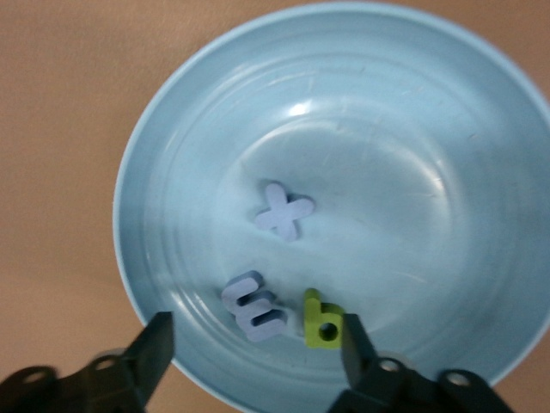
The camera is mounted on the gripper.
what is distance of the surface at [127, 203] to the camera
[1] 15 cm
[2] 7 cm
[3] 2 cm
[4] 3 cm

1

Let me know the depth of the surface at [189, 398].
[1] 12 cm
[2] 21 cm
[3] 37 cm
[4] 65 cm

2

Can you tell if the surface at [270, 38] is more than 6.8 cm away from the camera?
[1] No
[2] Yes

2

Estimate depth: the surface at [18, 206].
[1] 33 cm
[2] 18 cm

2

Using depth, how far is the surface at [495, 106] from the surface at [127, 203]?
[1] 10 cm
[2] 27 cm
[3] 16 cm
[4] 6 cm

3

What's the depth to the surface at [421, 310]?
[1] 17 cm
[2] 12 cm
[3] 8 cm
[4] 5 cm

1

